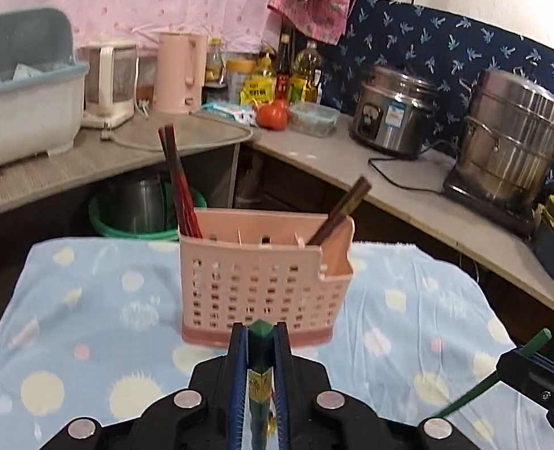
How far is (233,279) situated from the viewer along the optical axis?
0.340 meters

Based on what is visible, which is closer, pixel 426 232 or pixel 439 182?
pixel 426 232

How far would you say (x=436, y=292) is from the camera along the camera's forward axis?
50.2 cm

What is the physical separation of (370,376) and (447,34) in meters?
1.146

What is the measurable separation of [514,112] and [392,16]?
67.7 centimetres

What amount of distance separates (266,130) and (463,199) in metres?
0.594

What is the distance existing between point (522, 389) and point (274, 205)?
99.7 centimetres

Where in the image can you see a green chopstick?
(258, 417)

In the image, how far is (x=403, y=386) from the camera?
0.363 m

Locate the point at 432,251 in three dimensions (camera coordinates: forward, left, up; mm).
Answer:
(734, -355, -57)

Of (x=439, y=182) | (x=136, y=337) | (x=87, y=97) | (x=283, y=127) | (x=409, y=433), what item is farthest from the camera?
(x=283, y=127)

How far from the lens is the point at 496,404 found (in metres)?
0.342

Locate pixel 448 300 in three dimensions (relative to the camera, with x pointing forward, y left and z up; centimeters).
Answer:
(48.2, -26.6, -11.3)

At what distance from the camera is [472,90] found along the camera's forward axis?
789 millimetres

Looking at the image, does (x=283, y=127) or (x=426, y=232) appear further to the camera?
(x=283, y=127)

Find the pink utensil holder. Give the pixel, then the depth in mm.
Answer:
[261,287], 346 mm

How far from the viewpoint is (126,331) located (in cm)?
37.1

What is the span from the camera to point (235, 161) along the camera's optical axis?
38.03 inches

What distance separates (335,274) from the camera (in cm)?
40.9
